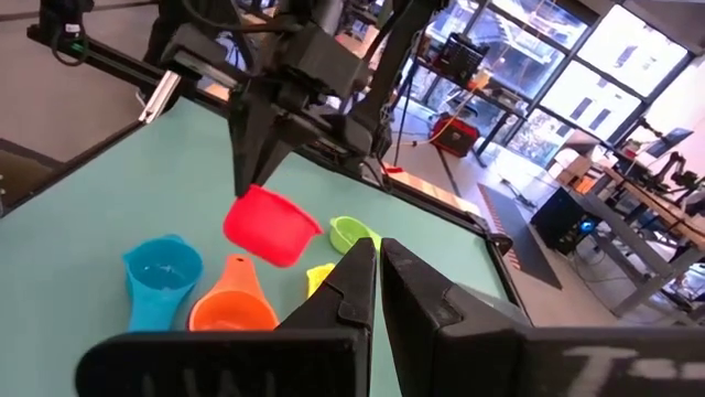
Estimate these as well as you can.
### What's the along-axis gap between the gripper tips and the orange cup located at (234, 309), in cm? A rough figure will do.
20

### Please give the horizontal and the vertical move that line up the jaws with the light blue cup located at (162, 264). Use cm. A rough figure will do. Positive means right and up.
-22, -15

### How far is the orange cup located at (234, 309) displaced sideways from the gripper fingers, in cm? A rough figure will do. Use signs: + is right.
-13

### If the hand keeps moving straight where it points, how far until the fingertips are level with the light blue cup located at (162, 264), in cm? A rough figure will do.
24

### State the up/down offset of the orange cup located at (234, 309) from the gripper's pointing line in the gripper's own frame. Use cm. A rough figure will do. Use signs: + is up.
-17

